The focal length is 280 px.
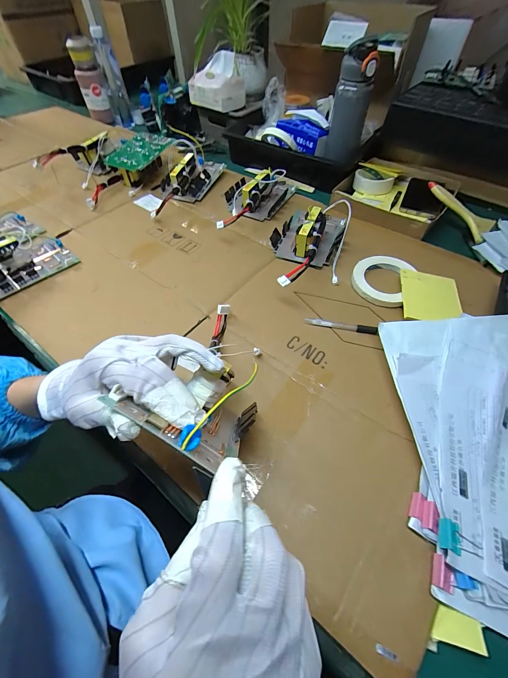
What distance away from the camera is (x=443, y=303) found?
455 mm

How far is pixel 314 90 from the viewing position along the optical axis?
2.603 ft

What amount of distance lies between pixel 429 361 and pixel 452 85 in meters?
0.81

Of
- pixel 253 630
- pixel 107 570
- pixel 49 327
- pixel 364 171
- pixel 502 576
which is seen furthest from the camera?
pixel 364 171

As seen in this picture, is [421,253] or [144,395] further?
[421,253]

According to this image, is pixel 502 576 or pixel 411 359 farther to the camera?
pixel 411 359

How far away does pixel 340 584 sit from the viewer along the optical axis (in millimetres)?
260

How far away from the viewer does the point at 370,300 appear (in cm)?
46.8

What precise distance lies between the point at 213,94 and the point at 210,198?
0.35 metres

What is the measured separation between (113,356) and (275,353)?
24.0 cm

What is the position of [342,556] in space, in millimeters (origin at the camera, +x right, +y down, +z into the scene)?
(87, 213, 272)

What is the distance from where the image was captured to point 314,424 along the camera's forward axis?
1.149 feet

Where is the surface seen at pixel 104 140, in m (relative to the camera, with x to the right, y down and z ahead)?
(-0.405, -0.538, 0.754)

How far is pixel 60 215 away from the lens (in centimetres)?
64.0

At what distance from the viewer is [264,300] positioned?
1.553ft

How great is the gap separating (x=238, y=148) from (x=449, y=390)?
78.9 centimetres

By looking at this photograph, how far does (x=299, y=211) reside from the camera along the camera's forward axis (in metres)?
0.61

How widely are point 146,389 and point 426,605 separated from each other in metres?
0.31

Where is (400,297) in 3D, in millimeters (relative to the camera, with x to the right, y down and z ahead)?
(243, -68, 462)

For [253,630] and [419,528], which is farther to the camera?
[419,528]

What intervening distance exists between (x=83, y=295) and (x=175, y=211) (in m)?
0.29

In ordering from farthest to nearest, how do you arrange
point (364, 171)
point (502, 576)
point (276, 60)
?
point (276, 60) > point (364, 171) > point (502, 576)

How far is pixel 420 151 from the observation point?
658 millimetres
